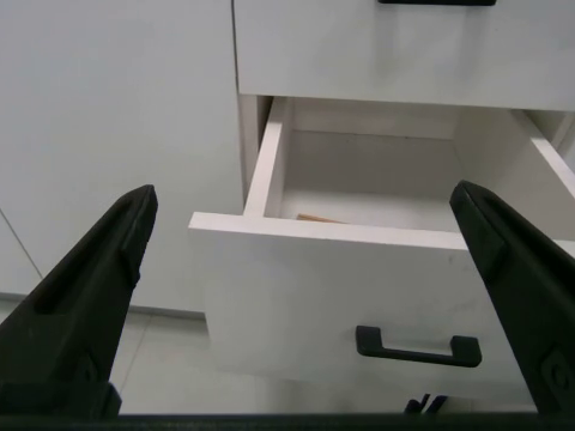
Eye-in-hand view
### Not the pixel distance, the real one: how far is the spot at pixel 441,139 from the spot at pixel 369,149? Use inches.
5.1 in or so.

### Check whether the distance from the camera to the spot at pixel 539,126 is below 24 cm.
no

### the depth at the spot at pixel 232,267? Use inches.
It's roughly 11.6 in from the lens.

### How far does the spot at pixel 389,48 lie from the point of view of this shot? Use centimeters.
The depth is 38.6 cm.

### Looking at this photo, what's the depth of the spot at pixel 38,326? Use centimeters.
Depth: 7.3 cm.

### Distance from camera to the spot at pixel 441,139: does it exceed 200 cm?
no

